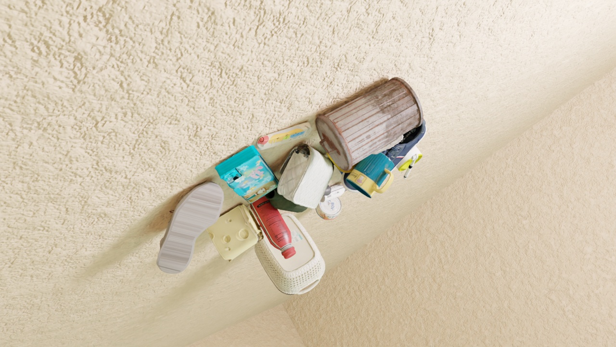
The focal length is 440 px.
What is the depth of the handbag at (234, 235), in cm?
114.9
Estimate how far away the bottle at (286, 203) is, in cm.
118.5
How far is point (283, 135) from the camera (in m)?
0.91
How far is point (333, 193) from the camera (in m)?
1.44
